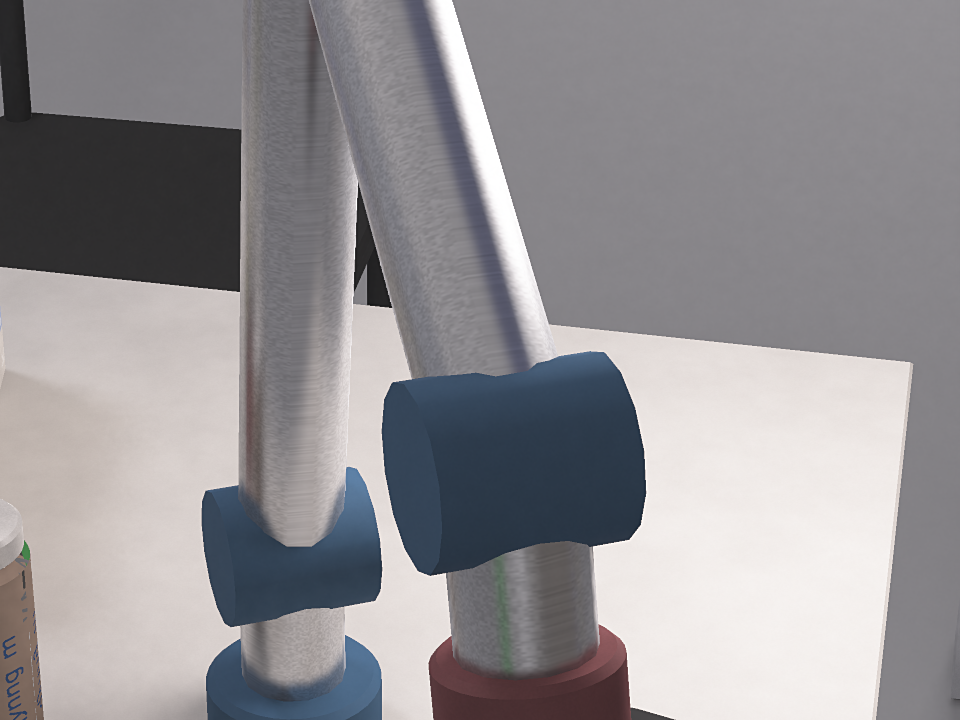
### Less than 1 m from the camera: is that where the surface at (x=359, y=212) is?
no

### Which one is closer to the lens, the surface at (x=495, y=47) or the surface at (x=24, y=685), in this image?
surface at (x=24, y=685)

### Which lies at a shorter distance from the camera: the surface at (x=362, y=92) or the surface at (x=484, y=83)?
surface at (x=362, y=92)

